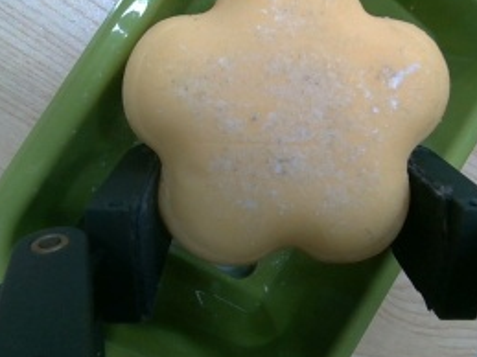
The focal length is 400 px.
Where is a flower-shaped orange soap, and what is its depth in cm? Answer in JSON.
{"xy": [286, 102], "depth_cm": 7.1}
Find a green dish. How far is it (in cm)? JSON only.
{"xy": [48, 184], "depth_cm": 8.6}
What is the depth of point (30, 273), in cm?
6.0
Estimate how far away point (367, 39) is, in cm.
7.3
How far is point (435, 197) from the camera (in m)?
0.07
